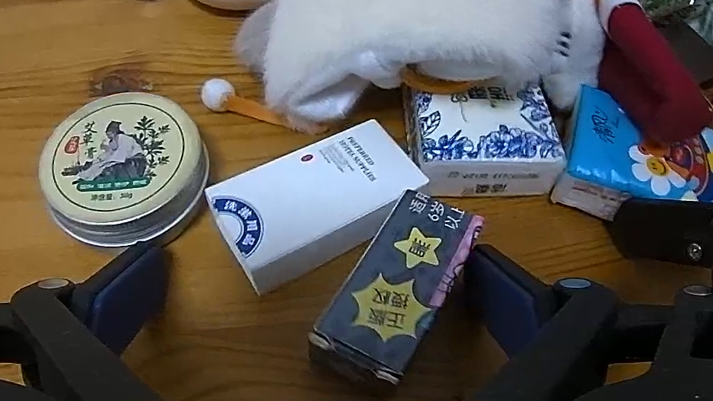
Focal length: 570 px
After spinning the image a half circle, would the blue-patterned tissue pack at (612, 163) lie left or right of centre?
Left
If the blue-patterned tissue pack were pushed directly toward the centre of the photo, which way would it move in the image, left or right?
Left
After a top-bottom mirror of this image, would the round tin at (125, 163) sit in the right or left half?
Left
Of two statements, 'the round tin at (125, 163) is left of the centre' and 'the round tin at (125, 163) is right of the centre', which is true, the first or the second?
The first
